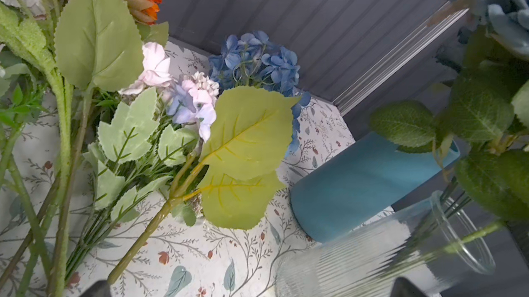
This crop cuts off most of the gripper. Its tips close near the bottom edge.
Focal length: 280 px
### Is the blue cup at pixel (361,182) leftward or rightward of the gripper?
right

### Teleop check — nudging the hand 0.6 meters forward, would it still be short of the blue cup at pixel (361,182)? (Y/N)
N

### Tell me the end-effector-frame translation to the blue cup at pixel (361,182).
right: 0.143 meters; down: 0.122 meters; forward: 0.227 meters

